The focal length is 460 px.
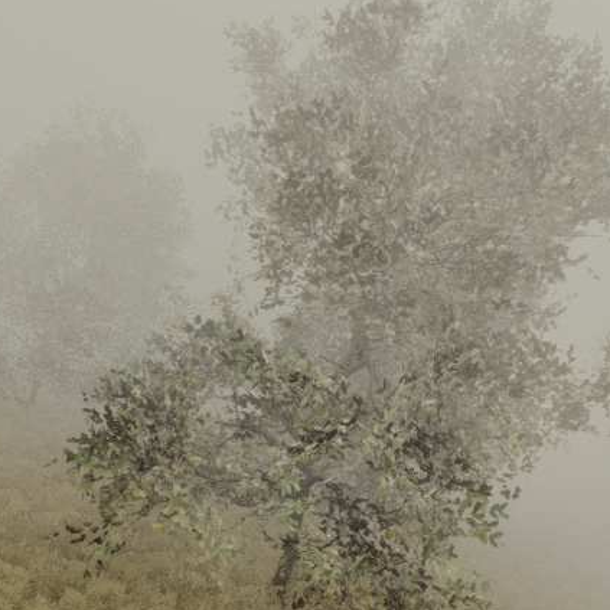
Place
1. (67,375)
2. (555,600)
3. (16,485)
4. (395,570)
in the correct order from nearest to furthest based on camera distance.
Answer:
1. (395,570)
2. (16,485)
3. (555,600)
4. (67,375)

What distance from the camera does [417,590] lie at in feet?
26.3

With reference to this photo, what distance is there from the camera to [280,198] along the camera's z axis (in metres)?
8.08

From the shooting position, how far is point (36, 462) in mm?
16178

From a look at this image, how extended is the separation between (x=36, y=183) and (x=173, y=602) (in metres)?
23.9

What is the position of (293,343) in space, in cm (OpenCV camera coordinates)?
(-31, 130, 1423)

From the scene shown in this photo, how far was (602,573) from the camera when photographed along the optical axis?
31.7 m

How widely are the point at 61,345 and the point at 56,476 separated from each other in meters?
8.43

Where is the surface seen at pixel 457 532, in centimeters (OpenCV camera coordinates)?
(235, 350, 655)

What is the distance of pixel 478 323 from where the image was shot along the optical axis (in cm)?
1222

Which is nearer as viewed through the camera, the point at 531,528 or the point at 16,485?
the point at 16,485

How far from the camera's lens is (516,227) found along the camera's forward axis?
7848 mm

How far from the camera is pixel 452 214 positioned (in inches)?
412

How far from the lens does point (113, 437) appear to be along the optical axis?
8.28 metres

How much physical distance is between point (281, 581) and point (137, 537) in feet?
13.1

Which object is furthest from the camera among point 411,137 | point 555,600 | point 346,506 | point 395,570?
point 555,600

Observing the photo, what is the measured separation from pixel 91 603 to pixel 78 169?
21.4 m

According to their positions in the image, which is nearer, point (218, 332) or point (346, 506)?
point (346, 506)

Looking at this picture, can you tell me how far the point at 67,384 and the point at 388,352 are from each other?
1861 cm

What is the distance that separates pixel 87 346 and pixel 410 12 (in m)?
21.0

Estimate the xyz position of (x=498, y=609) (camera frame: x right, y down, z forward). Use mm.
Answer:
(7229, 11360, 15546)

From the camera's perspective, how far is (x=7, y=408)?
77.2 feet

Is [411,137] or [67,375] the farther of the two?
[67,375]
